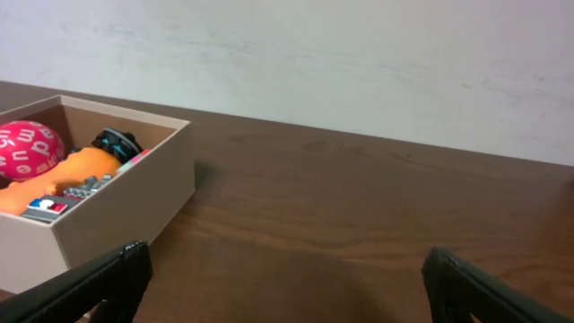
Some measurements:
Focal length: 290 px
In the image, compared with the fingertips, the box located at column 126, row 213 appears higher.
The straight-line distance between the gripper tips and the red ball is 0.320 m.
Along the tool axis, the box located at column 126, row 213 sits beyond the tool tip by 0.140 m.
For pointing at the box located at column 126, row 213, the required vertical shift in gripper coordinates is down.
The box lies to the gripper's left.
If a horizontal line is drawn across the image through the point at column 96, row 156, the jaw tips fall below it.
